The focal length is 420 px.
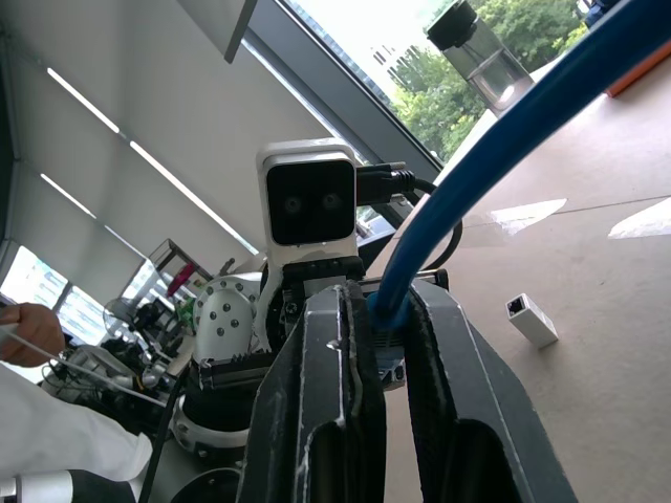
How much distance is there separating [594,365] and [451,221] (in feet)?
0.789

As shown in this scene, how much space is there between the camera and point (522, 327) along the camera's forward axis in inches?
11.32

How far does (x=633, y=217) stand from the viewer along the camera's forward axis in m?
0.304

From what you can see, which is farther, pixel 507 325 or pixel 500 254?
pixel 500 254

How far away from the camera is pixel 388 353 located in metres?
0.090

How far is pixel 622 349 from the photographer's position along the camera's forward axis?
23.8cm

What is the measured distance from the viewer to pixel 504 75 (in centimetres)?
57.6

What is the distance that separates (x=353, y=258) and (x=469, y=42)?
0.499 m

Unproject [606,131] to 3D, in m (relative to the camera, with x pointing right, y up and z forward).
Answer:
(0.282, 0.123, 0.417)

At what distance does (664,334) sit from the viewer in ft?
0.739

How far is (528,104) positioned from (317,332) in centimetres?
4.7

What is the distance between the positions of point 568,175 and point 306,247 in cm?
33.8

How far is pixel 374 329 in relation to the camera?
0.283 feet

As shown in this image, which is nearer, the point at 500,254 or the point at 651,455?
the point at 651,455

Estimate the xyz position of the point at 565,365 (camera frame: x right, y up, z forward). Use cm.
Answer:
(15.0, -7.3, 26.2)

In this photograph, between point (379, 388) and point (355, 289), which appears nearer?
point (379, 388)

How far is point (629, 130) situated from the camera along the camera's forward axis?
387 mm

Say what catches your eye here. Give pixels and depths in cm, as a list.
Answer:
- white coupler (532, 320): 28.1 cm
